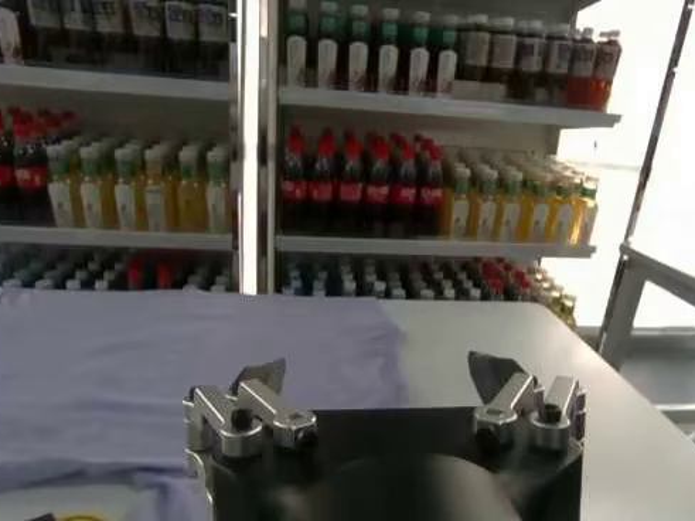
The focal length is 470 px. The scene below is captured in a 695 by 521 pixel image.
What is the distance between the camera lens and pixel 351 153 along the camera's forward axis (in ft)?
3.85

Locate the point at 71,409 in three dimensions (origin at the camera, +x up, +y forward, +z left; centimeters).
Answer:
(-13.7, 43.7, 25.3)

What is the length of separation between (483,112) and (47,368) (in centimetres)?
103.4

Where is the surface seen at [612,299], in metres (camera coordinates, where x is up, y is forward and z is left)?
(-0.102, 1.186, -0.691)

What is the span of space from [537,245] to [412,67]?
0.56 metres

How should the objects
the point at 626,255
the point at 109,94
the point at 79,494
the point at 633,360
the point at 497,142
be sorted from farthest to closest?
the point at 633,360 > the point at 497,142 > the point at 109,94 > the point at 626,255 > the point at 79,494

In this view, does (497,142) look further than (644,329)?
No

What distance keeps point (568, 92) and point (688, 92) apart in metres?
0.98

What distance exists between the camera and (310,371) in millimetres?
517

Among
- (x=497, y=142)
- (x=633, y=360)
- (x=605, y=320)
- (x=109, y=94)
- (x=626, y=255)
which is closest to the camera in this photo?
(x=626, y=255)

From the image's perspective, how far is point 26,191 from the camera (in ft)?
3.72

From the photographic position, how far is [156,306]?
2.100ft

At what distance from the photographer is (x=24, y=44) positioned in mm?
1069

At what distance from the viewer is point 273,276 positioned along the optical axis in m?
1.18

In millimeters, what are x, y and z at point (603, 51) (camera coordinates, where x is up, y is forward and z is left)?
(524, 1147, -644)

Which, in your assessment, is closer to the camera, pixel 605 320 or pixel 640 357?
pixel 605 320

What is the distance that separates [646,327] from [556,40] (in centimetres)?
162.7

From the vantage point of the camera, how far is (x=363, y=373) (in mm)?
522

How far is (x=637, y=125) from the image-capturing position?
169.2 centimetres

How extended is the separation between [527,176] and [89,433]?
44.87 inches

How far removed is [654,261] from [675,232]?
1231mm

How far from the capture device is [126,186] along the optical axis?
114.4 cm
